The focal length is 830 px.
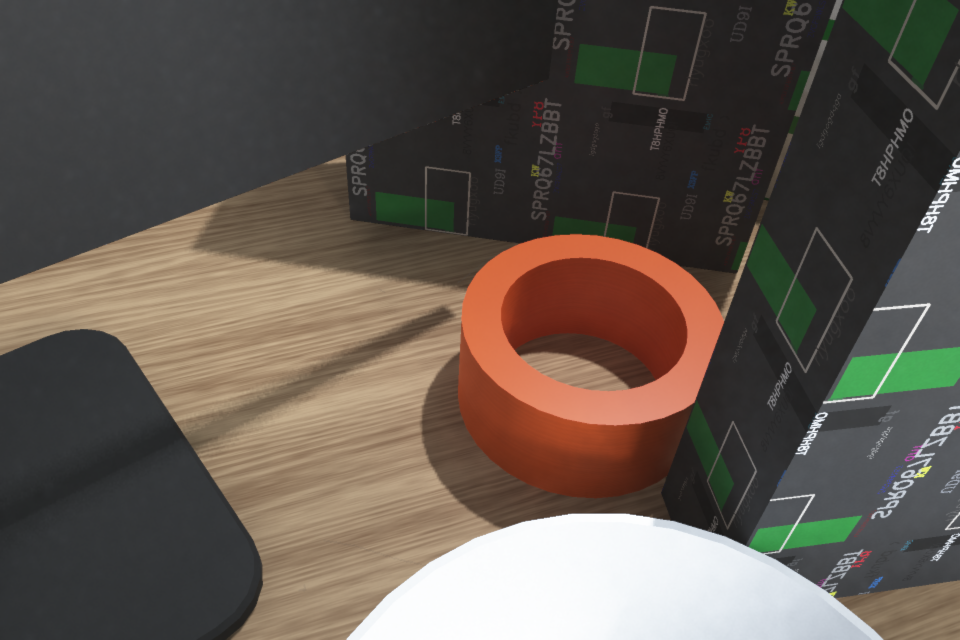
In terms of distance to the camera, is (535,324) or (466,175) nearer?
(535,324)

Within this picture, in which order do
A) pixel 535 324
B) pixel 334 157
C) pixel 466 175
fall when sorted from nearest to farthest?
pixel 334 157
pixel 535 324
pixel 466 175

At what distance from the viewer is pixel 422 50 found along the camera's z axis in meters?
0.292

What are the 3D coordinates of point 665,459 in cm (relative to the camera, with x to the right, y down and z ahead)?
(7.4, 5.5, 33.0)

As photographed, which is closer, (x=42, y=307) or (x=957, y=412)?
(x=957, y=412)

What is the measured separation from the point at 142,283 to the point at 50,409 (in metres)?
0.088

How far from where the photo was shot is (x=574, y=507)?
0.331 meters

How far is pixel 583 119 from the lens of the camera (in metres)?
0.385

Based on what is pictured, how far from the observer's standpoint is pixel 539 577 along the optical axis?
10.65 inches

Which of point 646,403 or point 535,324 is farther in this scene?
point 535,324

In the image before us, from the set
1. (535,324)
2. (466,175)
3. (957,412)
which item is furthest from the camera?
(466,175)

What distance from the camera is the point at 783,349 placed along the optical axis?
23.1 centimetres

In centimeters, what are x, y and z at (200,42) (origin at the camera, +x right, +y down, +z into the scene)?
(-8.0, -8.0, 23.9)

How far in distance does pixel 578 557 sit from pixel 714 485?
5.4 cm

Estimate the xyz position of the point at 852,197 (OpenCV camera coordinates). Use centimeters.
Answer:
(8.7, -2.9, 19.4)

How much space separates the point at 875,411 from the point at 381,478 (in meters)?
0.189

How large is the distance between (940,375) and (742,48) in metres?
0.188

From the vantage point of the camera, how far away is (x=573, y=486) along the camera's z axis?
33.0cm

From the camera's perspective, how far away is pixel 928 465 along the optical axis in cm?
24.7

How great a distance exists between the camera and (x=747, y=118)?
0.372m

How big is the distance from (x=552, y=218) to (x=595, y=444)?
6.09 inches

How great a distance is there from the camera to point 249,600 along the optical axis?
28.9cm

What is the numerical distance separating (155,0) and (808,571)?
0.272 meters
